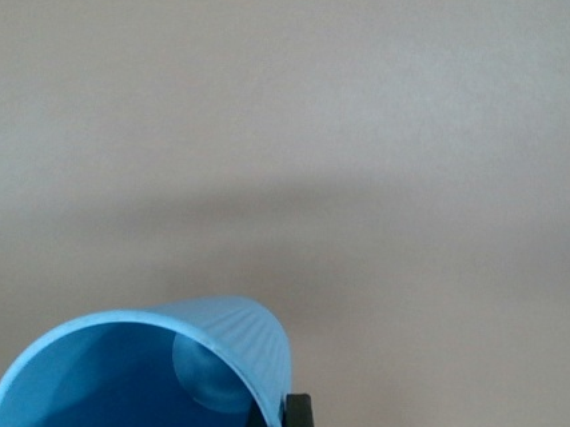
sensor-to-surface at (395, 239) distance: 44.8 cm
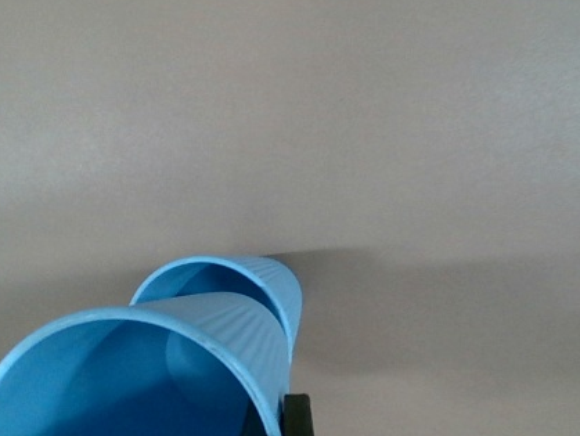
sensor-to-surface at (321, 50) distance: 33.7 cm
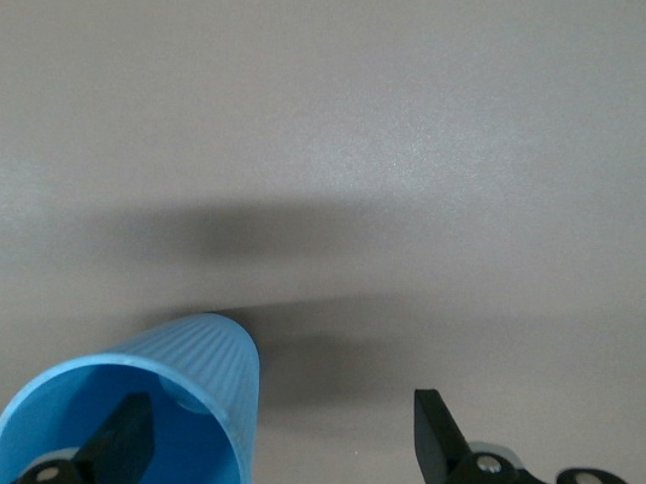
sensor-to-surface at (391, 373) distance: 24.6 cm
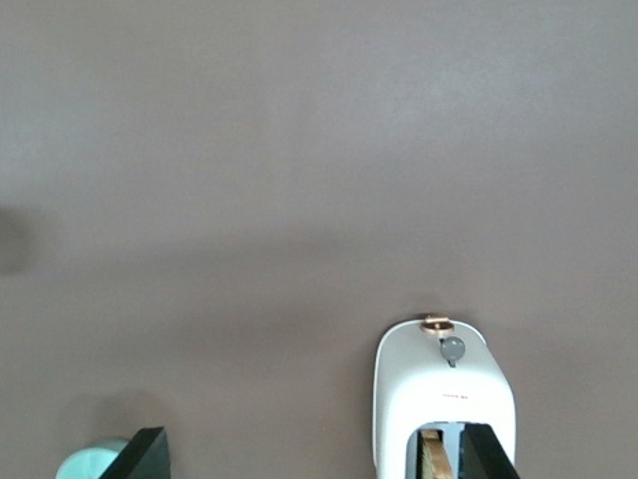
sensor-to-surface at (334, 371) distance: 67.5 cm
